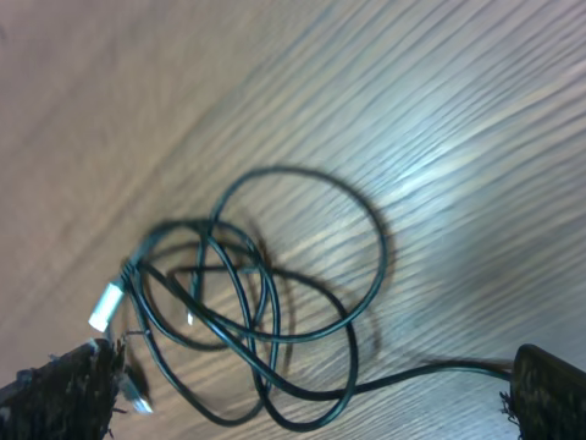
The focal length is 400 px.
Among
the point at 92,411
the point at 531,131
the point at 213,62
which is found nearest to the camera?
the point at 92,411

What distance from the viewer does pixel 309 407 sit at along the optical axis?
0.267 metres

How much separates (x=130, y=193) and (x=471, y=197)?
0.250m

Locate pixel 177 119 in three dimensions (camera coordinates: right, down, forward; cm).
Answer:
(-8.5, -7.5, 30.0)

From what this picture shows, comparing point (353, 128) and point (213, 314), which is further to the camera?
point (213, 314)

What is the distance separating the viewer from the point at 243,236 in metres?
0.281

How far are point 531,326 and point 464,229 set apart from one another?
2.60 inches

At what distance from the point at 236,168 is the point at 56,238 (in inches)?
7.16

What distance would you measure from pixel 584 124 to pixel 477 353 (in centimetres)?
14.2

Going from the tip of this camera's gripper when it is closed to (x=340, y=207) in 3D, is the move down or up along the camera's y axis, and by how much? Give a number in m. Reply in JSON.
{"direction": "up", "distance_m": 0.043}

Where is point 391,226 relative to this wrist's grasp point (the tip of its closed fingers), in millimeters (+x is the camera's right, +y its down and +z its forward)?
(55, -30, 148)

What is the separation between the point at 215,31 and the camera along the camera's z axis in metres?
0.286

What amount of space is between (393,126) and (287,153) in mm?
72

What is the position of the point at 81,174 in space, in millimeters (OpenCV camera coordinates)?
(-173, -38, 337)

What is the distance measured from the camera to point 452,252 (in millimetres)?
230

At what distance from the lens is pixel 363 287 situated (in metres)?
0.251

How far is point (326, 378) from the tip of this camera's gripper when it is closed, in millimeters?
182

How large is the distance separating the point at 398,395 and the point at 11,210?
1.182ft

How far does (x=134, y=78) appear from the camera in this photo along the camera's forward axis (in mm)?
314

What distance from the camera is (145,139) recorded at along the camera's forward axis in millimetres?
312

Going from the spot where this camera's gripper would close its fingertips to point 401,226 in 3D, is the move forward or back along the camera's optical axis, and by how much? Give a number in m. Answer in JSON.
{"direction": "forward", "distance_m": 0.146}

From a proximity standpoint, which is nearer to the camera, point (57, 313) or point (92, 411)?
point (92, 411)

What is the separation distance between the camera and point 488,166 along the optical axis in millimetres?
221

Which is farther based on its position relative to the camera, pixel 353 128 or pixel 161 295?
pixel 161 295

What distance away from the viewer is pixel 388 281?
0.802 feet

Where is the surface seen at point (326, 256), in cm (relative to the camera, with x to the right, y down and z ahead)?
(2.2, 2.4, 25.9)

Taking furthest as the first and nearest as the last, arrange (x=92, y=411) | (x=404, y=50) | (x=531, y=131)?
(x=404, y=50)
(x=531, y=131)
(x=92, y=411)
